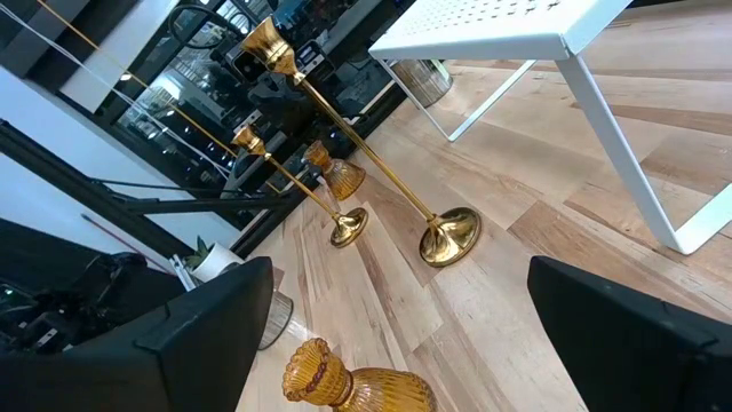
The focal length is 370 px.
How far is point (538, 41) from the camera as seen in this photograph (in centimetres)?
15.7

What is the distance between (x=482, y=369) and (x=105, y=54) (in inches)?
145.21

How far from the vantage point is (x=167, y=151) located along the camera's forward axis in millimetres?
3310

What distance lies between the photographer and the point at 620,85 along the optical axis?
338 millimetres

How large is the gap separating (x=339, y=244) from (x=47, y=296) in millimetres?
622

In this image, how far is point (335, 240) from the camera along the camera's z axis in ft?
1.725

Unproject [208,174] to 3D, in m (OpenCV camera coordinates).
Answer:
(-1.556, -0.303, 3.481)

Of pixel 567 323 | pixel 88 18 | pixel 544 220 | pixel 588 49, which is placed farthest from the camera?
pixel 88 18

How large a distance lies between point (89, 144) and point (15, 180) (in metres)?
0.755

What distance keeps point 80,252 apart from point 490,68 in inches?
139.53

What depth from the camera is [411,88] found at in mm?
636

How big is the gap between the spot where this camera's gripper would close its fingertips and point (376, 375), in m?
0.184

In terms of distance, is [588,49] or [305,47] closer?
[588,49]

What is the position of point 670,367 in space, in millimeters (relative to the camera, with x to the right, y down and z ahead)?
(51, 28, 63)

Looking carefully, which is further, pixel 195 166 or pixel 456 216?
pixel 195 166

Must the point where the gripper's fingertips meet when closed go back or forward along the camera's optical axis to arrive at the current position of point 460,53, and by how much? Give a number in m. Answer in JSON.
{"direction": "forward", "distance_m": 0.120}

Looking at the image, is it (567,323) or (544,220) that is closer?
(567,323)

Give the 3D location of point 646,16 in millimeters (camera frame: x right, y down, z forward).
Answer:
(277, -194, 377)

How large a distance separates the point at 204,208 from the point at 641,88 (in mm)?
718

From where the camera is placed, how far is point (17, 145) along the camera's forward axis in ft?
2.006

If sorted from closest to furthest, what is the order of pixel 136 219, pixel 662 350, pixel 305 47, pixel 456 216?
1. pixel 662 350
2. pixel 456 216
3. pixel 305 47
4. pixel 136 219

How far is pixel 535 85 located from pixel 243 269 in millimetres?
440

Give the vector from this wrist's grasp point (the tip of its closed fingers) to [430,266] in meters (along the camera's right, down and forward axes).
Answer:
(0.043, 0.038, 0.249)

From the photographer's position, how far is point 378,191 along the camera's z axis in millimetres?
549

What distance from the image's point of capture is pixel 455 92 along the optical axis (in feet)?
1.945

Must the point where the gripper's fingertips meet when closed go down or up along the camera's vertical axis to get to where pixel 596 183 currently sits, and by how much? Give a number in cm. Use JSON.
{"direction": "up", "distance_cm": 3.6}

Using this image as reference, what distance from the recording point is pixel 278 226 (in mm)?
768
